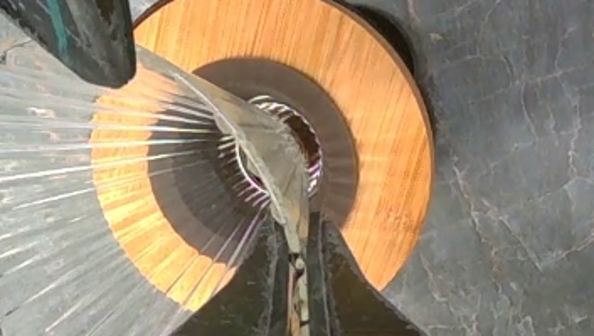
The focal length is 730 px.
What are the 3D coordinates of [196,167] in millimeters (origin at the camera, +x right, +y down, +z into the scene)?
(-28, 0, 200)

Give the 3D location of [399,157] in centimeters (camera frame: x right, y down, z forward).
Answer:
(2.7, -0.3, 19.1)

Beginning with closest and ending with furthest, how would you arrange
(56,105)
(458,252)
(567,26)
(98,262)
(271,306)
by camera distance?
(271,306), (56,105), (98,262), (567,26), (458,252)

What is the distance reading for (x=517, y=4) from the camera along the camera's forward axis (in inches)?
10.42

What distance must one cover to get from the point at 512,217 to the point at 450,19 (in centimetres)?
8.1

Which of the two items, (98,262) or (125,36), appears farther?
(98,262)

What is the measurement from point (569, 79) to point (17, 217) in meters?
0.195

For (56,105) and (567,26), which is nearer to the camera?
(56,105)

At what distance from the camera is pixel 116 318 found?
0.186 meters

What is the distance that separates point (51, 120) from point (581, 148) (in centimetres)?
19.3

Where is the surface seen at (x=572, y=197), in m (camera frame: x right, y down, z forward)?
(0.105, 0.011, 0.276)

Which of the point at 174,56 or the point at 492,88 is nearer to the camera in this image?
the point at 174,56

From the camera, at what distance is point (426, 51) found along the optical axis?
27.7 cm

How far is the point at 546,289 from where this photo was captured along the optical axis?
0.287m

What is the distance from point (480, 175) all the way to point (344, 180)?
4.16 inches

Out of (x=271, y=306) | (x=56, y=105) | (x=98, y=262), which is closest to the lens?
(x=271, y=306)

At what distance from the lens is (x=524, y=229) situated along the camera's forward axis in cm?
28.3

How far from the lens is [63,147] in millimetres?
177

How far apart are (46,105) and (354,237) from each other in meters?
0.087

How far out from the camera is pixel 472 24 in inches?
10.64

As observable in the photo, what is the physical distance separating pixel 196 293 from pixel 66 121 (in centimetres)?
5.8

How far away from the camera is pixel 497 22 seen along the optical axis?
268 millimetres

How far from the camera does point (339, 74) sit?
0.190 m
